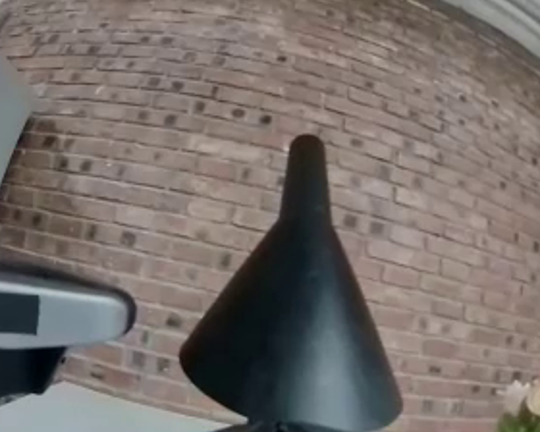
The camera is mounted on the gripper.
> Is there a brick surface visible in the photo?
Yes, there is.
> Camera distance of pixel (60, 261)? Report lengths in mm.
687
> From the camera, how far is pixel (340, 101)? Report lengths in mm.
889
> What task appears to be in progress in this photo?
The task is not clear from this single image, although a dark funnel-shaped object is held or positioned in front of the camera.
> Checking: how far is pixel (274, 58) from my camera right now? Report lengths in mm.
910
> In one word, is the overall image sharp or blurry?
Blurry
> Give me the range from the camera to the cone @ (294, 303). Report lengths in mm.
164
